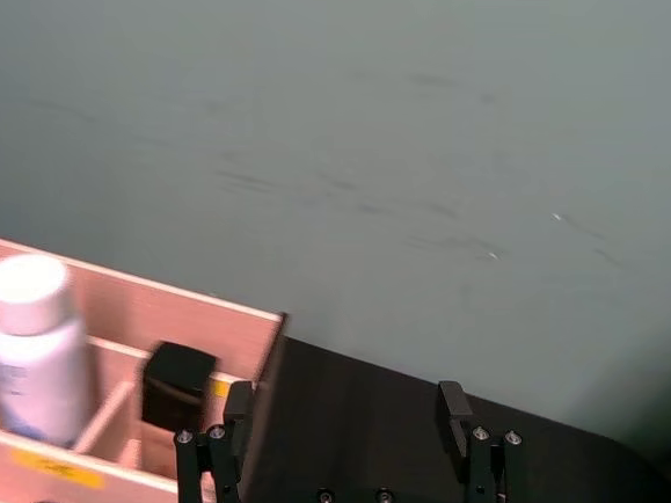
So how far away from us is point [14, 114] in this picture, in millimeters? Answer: 450
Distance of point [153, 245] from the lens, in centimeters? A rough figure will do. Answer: 50
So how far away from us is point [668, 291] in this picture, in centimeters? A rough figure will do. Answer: 41
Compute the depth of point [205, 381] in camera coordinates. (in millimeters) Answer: 238
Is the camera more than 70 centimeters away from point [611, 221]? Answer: Nope
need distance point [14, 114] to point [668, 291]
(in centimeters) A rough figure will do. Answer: 65
